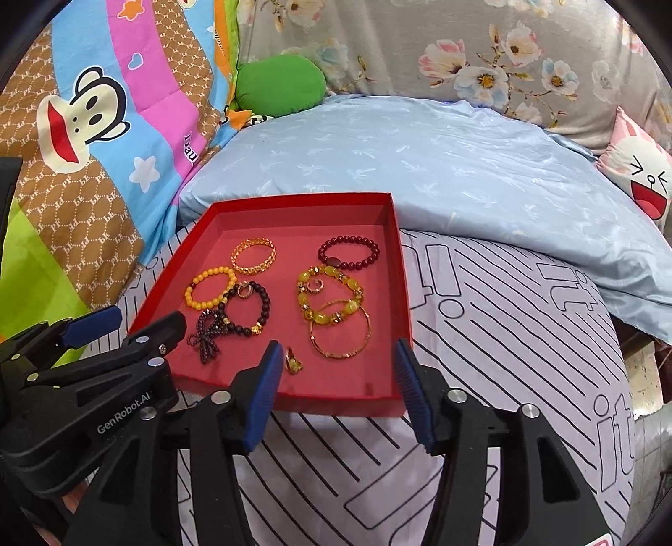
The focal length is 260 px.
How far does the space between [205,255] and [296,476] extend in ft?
0.906

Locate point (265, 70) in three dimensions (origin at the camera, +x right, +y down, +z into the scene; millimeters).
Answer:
(-249, -743, 660)

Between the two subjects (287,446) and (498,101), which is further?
(498,101)

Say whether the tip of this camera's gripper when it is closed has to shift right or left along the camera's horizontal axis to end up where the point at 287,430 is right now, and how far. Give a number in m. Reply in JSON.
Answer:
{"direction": "left", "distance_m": 0.038}

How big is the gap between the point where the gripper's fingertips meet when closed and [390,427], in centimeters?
8.5

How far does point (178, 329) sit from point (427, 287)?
0.221m

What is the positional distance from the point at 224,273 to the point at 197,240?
59 millimetres

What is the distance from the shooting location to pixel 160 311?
22.3 centimetres

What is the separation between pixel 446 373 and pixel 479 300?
91mm

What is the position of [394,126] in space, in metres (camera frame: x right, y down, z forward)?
(0.142, -0.390, 0.554)

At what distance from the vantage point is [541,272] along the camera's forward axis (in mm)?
252

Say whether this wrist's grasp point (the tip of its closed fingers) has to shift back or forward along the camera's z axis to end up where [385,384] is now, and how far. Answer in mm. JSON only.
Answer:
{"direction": "forward", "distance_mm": 59}

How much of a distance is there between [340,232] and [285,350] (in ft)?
0.549

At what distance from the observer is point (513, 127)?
2.033 ft

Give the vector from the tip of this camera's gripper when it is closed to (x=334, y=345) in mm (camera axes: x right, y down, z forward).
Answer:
(-3, 16, 87)

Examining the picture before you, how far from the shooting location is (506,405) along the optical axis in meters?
0.160

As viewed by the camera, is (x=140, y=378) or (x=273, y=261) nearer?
(x=140, y=378)

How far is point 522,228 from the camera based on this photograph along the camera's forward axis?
0.271 metres

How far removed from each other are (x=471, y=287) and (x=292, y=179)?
281 millimetres

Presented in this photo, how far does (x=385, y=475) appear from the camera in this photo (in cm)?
14.1

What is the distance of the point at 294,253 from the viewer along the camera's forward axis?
0.989 feet

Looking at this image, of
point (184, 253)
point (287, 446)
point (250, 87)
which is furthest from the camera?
point (250, 87)

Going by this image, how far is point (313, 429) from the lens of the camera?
16.7 cm

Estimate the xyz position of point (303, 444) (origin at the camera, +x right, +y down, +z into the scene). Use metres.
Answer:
(-0.024, 0.116, 0.161)

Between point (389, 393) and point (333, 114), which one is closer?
point (389, 393)

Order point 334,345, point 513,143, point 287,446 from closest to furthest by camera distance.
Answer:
point 287,446, point 334,345, point 513,143

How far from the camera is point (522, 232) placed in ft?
0.885
